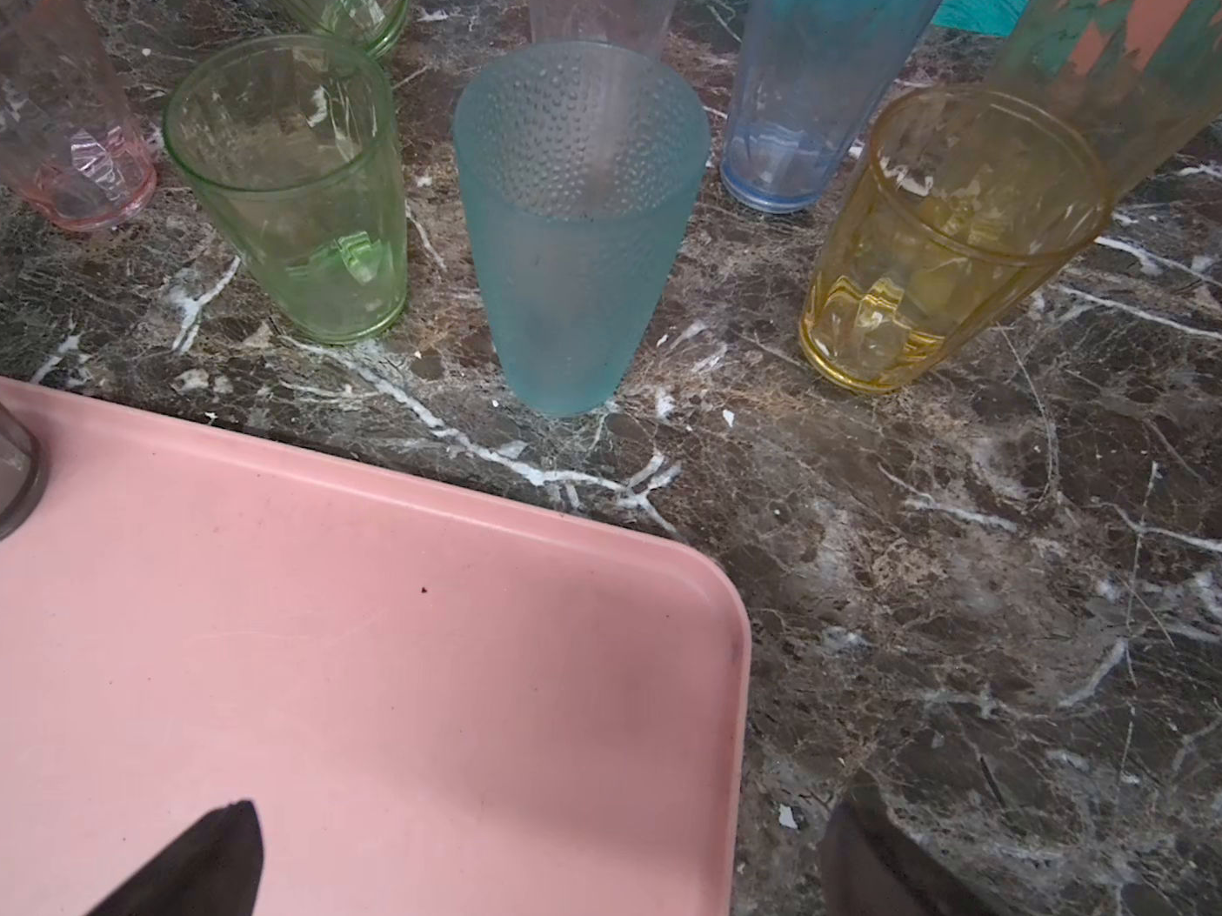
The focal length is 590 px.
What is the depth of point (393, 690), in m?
0.225
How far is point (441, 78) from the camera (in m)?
0.366
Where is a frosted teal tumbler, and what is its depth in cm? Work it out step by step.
Position in the image: (575, 105)
Edge pixels: (471, 244), (693, 204)
Span in the image = √((693 − 471)² + (244 − 204)²) = 226 px
True span ≈ 7.1 cm
Depth = focal length × true span ÷ span in the image = 590 × 7.1 ÷ 226 = 18.5 cm
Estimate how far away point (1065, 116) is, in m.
0.219
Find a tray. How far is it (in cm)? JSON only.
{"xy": [453, 671], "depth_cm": 22.8}
